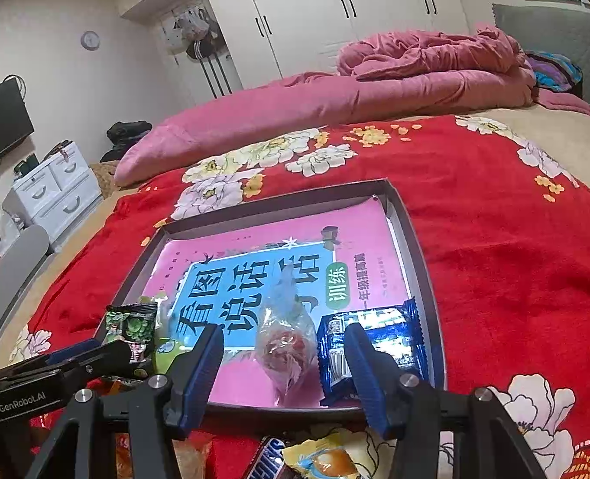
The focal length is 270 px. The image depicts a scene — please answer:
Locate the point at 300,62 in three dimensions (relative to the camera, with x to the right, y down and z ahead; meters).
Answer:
(0.066, -1.689, 2.119)

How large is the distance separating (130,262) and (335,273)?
31.0cm

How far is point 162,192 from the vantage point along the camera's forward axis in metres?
0.502

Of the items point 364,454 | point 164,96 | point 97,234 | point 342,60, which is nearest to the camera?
point 364,454

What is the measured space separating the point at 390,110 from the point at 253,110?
334mm

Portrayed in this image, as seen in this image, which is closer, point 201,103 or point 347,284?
point 347,284

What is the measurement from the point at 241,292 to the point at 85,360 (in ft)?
0.497

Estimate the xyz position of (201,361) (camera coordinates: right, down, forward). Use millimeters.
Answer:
(-33, 43, 83)

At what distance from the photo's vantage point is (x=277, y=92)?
64.3cm

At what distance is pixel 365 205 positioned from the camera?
28.1cm

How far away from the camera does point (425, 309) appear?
162mm

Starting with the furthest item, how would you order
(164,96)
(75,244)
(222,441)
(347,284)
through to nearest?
(164,96) > (75,244) > (347,284) > (222,441)

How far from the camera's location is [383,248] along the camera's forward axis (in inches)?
9.17

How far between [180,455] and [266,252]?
8.20 inches

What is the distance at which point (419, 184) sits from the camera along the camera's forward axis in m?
0.279

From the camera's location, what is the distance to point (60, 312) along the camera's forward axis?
302 millimetres

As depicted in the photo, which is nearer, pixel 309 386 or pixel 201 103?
pixel 309 386

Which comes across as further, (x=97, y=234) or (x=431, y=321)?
(x=97, y=234)

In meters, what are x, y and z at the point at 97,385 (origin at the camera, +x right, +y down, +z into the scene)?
(-0.198, 0.143, 0.182)

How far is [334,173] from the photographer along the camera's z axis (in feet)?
1.120

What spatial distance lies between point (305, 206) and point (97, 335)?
27.5 cm

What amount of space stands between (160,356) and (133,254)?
0.802ft

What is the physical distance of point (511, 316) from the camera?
144 millimetres
